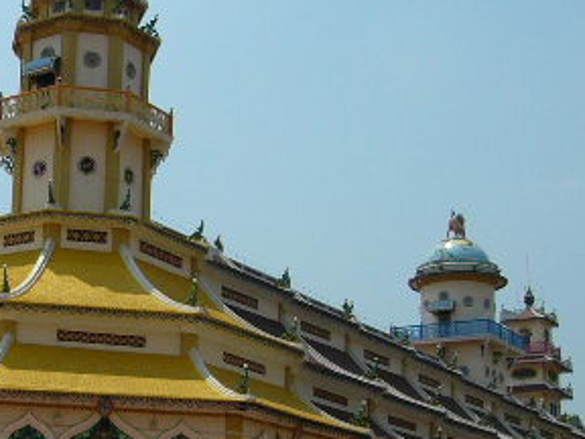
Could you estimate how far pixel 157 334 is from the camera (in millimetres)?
34095

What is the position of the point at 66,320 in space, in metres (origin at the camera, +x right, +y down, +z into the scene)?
(-5.98, 2.65, 33.61)

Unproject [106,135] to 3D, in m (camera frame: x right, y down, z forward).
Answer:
(-5.76, -2.63, 39.81)

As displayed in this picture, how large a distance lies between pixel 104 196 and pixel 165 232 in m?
2.20

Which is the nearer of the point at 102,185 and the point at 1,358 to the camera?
the point at 1,358

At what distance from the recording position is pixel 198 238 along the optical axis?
40612 millimetres

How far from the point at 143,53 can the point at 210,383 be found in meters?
13.6

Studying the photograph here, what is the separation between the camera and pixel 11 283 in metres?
35.9

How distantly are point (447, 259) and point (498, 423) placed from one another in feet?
43.8

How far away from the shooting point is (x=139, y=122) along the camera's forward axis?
4004 centimetres

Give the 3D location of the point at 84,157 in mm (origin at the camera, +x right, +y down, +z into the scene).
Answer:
(-6424, -1930, 39542)

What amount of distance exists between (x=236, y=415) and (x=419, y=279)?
44.0 meters

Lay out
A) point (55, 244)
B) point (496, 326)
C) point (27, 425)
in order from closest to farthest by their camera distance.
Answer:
point (27, 425) → point (55, 244) → point (496, 326)

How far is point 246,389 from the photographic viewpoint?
32366mm

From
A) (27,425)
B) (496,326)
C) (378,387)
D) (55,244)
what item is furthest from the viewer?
(496,326)

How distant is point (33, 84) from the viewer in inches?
1602

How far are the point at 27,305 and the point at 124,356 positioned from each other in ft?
9.50

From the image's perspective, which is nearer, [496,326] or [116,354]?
[116,354]

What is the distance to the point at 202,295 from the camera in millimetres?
39302

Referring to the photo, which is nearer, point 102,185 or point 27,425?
point 27,425

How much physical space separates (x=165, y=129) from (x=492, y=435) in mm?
20791

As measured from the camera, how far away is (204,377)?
33106mm

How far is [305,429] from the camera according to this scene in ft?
115
